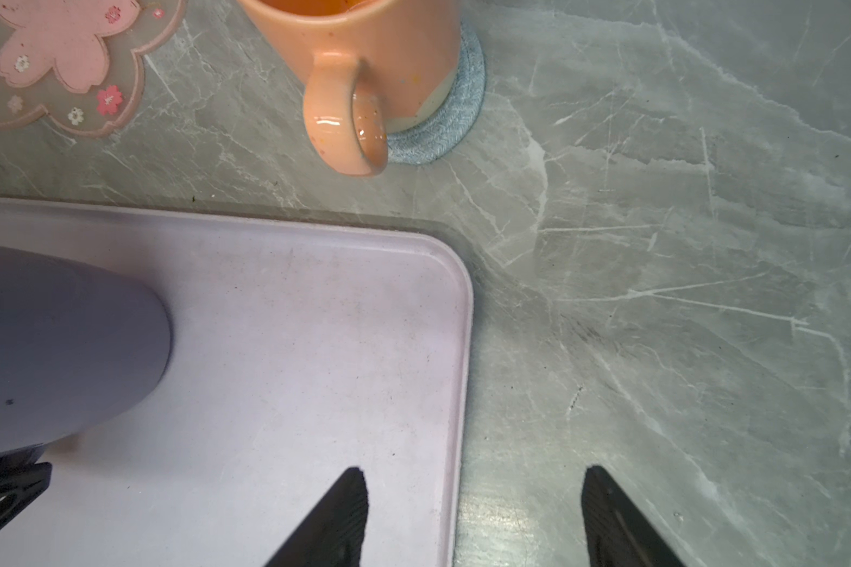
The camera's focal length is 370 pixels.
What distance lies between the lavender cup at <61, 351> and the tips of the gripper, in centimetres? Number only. 18.2
